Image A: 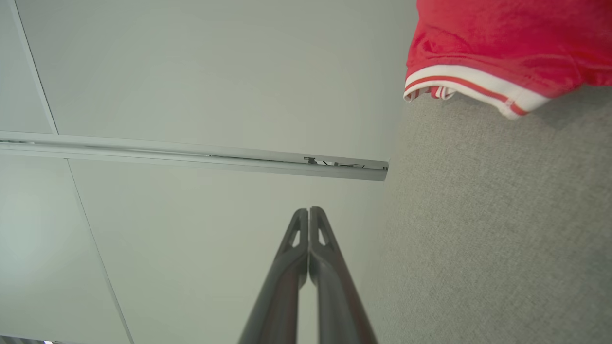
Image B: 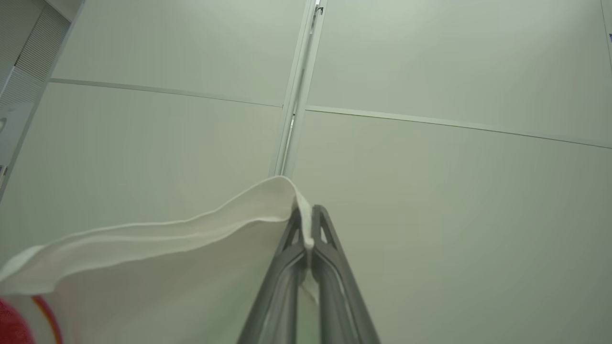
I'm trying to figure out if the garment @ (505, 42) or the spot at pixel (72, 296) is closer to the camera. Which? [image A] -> garment @ (505, 42)
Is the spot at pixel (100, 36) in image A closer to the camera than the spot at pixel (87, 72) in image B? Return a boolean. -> True
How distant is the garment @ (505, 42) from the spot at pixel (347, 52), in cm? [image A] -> 55.5
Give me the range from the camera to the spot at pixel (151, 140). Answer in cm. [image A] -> 72.2
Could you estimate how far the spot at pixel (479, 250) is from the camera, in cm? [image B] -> 64.9
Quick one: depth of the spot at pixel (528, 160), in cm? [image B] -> 68.7
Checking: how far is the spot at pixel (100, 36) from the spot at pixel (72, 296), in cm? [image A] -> 109.1
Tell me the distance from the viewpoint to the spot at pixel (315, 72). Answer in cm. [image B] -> 81.9
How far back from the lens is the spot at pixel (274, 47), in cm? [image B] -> 87.4
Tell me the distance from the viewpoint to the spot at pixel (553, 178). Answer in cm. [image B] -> 66.8
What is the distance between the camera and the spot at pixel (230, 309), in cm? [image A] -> 97.3
